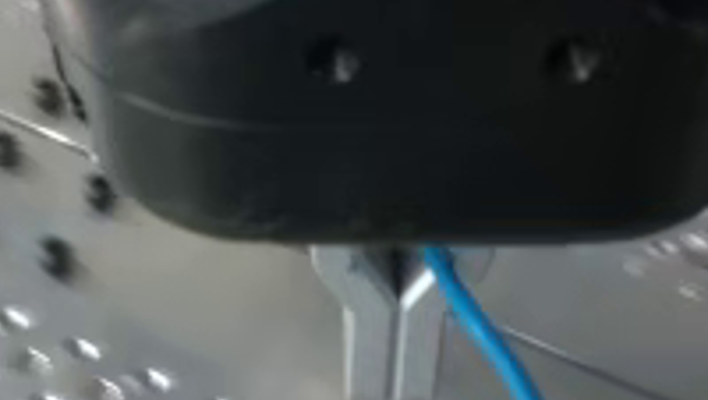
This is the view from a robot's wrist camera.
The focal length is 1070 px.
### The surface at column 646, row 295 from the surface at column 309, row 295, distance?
~12.1cm.

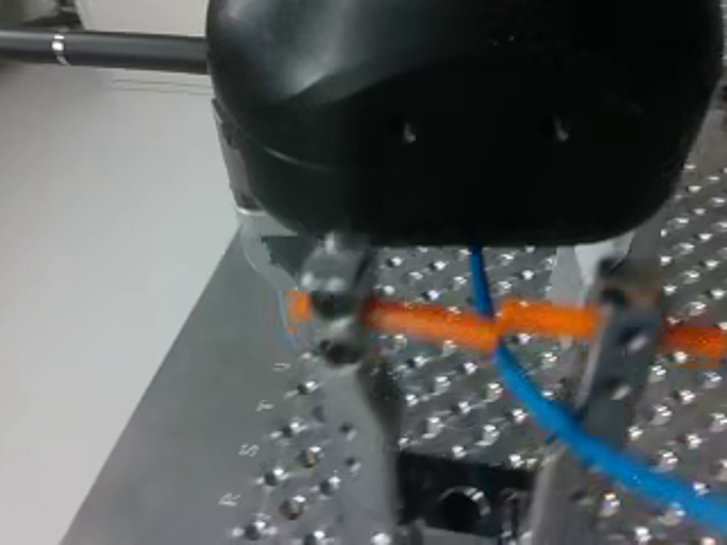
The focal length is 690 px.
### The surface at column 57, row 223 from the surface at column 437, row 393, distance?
~145.4cm.

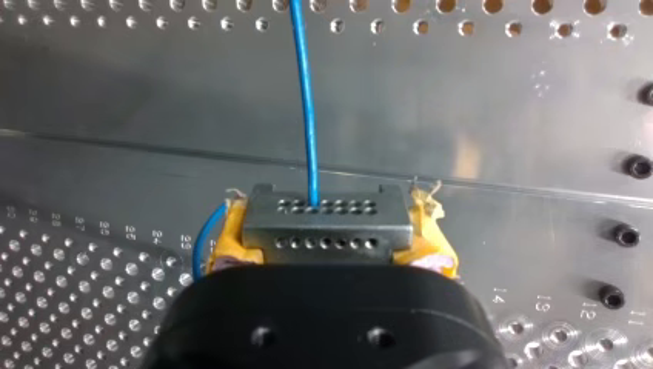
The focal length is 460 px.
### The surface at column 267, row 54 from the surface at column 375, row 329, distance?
~20.8cm.

